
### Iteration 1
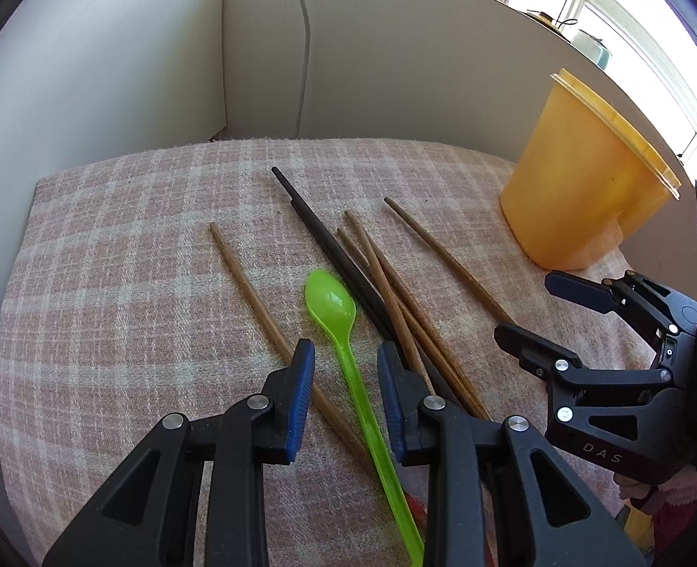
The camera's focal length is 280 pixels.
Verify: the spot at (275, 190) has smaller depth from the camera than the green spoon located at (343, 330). No

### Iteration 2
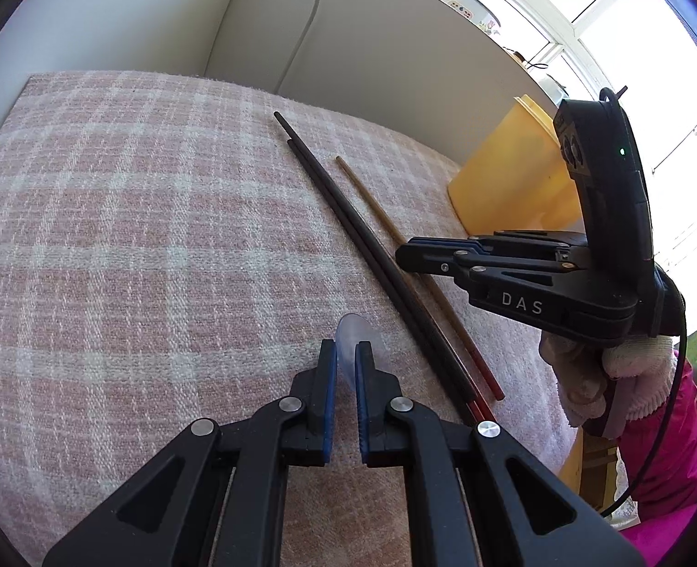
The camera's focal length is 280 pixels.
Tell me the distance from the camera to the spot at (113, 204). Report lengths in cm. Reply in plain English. About 9.9 cm from the camera.
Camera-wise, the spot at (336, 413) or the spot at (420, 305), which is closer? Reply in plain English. The spot at (336, 413), it seems.
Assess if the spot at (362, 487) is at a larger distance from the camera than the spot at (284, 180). No
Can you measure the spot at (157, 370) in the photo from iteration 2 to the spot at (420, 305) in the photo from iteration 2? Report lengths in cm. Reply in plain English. Around 13.7 cm.
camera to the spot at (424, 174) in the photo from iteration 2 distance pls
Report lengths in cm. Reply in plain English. It's roughly 27.0 cm from the lens.

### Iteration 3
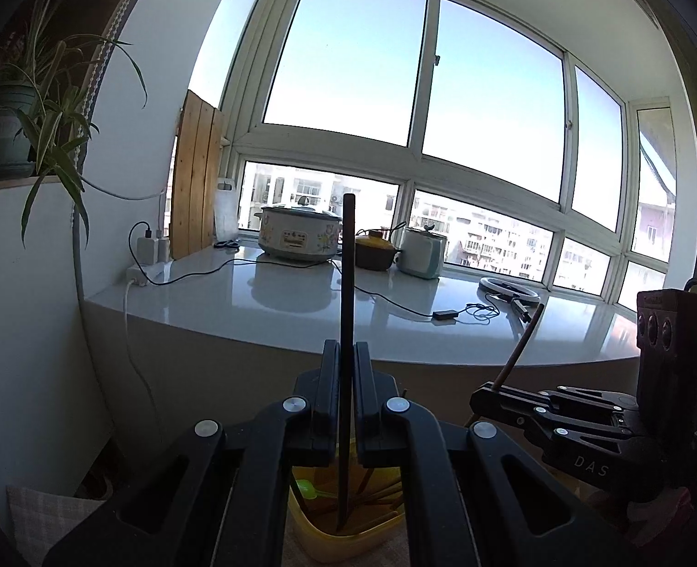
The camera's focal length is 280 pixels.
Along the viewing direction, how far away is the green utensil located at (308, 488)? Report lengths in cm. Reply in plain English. The green utensil located at (308, 488) sits about 22.6 cm away.
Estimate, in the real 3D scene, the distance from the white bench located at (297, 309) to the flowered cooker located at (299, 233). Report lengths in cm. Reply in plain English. approx 34.2 cm
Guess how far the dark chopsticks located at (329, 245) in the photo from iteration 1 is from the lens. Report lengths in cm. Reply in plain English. I'd estimate 16.0 cm.

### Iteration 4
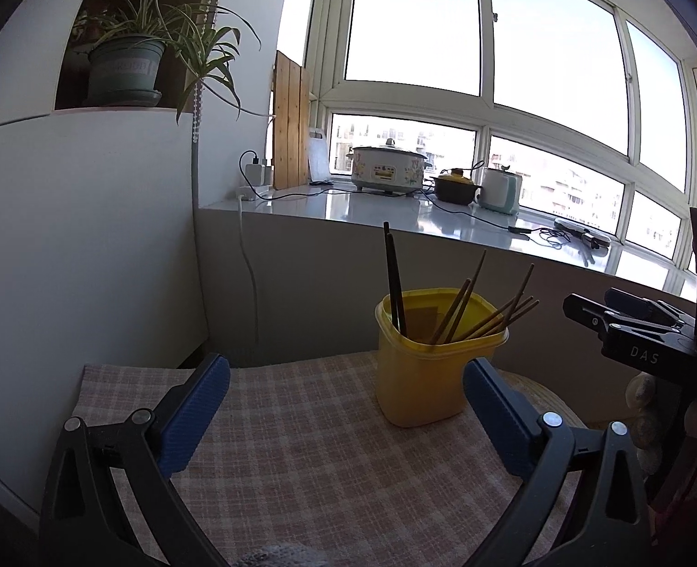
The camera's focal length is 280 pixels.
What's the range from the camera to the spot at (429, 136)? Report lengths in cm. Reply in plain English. 104.4 cm, roughly.
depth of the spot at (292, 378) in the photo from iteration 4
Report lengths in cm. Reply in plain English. Roughly 37.3 cm.
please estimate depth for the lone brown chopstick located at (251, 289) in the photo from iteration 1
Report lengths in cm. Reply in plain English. The depth is 14.2 cm.
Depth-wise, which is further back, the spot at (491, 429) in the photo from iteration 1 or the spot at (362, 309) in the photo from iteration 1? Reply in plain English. The spot at (362, 309) in the photo from iteration 1 is farther.
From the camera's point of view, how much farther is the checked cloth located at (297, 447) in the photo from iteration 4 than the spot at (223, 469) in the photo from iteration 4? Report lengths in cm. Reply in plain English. Just about 4.5 cm.
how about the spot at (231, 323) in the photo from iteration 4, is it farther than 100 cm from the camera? No
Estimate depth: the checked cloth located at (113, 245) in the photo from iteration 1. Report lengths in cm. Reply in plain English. The depth is 13.6 cm.
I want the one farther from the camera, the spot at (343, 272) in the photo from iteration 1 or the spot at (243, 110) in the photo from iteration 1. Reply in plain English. That would be the spot at (243, 110) in the photo from iteration 1.
